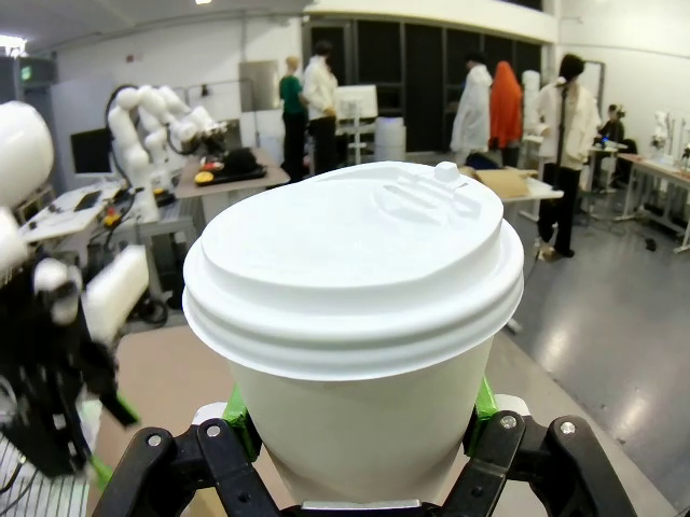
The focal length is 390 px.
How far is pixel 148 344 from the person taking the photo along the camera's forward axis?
0.80 m

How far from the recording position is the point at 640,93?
180.51 inches

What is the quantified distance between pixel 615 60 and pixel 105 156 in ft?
24.33

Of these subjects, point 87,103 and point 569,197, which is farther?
point 87,103

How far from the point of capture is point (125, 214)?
191.4cm

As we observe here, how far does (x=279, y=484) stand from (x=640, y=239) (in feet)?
14.74

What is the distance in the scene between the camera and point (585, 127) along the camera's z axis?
245.6 centimetres

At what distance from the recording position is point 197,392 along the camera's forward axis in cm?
67.5

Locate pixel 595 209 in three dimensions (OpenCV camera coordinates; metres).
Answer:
(3.182, -0.740, 4.249)

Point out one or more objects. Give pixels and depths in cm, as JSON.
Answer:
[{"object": "glossy grey floor", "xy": [615, 323], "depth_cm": 220.0}]

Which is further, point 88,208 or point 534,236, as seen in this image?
point 534,236

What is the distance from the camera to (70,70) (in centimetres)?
450.6

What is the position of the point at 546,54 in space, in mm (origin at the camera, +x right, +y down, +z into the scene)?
(4198, -4449, 6590)

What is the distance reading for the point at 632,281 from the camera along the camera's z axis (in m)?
2.66

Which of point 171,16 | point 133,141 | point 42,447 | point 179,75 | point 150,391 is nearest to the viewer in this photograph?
point 42,447

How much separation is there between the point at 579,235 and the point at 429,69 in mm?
4327

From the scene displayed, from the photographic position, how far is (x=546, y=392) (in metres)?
1.72

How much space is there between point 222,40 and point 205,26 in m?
0.38
